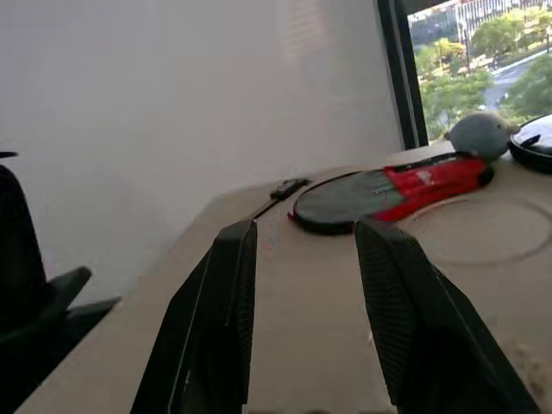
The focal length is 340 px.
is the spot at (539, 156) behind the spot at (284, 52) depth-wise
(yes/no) No
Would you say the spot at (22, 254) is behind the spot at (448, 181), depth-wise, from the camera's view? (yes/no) Yes
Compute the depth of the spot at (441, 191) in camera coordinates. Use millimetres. 441 mm
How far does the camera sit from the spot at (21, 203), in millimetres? 821 mm
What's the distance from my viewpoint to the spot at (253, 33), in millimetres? 825 mm
